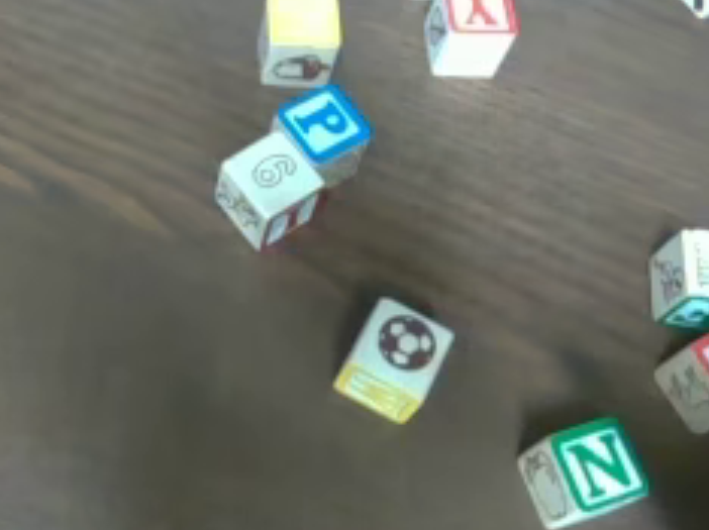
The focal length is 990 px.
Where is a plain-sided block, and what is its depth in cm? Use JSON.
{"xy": [398, 355], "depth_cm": 35.4}
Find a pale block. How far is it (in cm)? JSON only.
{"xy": [580, 464], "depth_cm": 34.3}
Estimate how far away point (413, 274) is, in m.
0.40
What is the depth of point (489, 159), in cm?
43.1
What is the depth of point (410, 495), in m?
0.36
